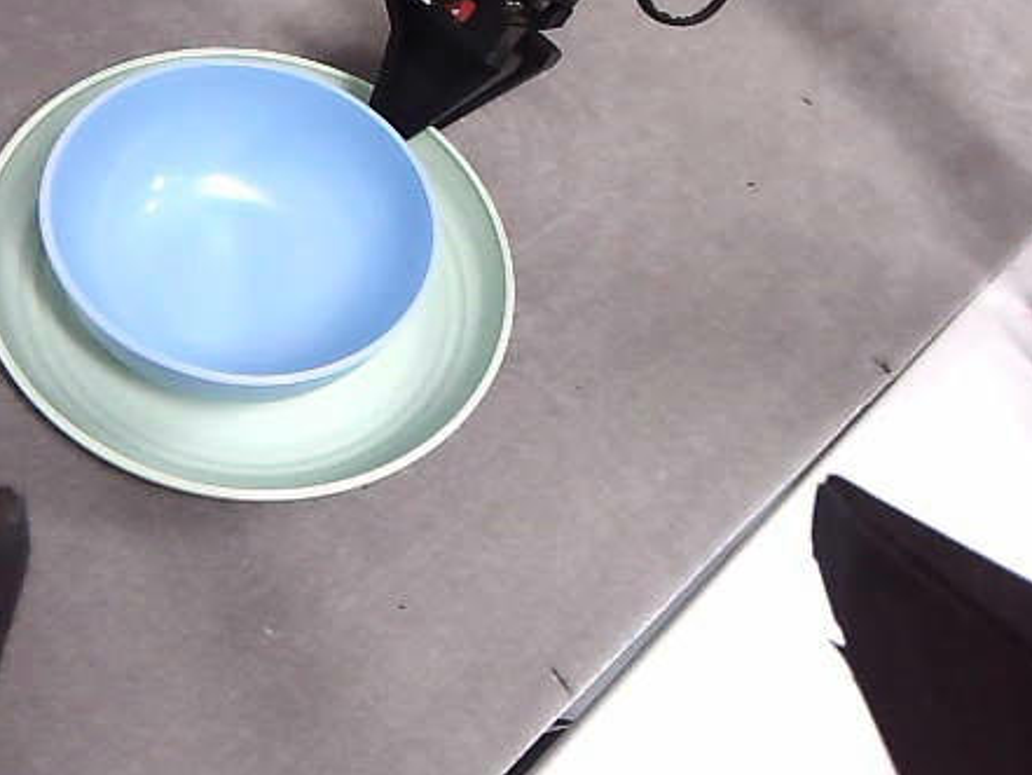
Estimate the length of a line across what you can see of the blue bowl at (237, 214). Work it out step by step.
Physical size ≈ 14.2 cm
Opposite edges: (40, 227), (434, 227)
Size in pixels = 434 - 40 = 394 px
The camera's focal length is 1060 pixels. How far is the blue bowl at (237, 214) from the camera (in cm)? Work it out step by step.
Distance = focal length · physical size / size in pixels = 1060 · 14.2 / 394 = 38.2 cm
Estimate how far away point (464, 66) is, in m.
0.429
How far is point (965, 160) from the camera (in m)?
0.576
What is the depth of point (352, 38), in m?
0.508
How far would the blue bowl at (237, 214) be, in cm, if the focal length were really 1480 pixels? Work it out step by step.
Distance = focal length · physical size / size in pixels = 1480 · 14.2 / 394 = 53.3 cm
